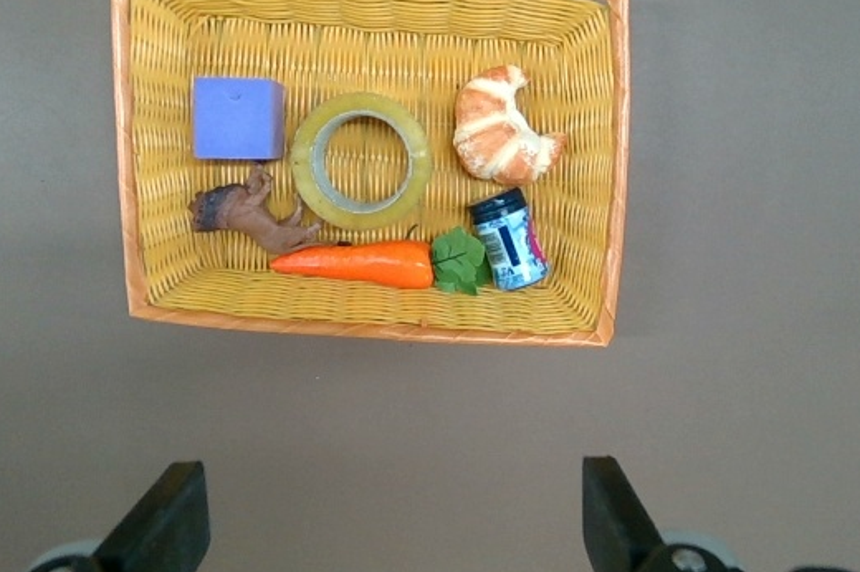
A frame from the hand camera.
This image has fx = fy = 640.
**With respect to the gripper, is the small can located on the left or on the right?**
right

**With respect to the gripper, is the tape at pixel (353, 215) located on the left or on the right?**
left

**With respect to the gripper, is the croissant located on the left or on the right?**
right

**With respect to the gripper, is the purple cube located on the left or on the right?**
left

**Determine if the end effector, advanced 0.2m along its pointing direction, would still be short of the croissant.**
yes

**How far forward along the tool axis does the carrot sit relative to the gripper's fingertips (m)? Leave out the unit.**
0.373

**How far is the purple cube beyond where the jaws currently end, along the gripper axis (m)? Leave out the unit.**
0.347

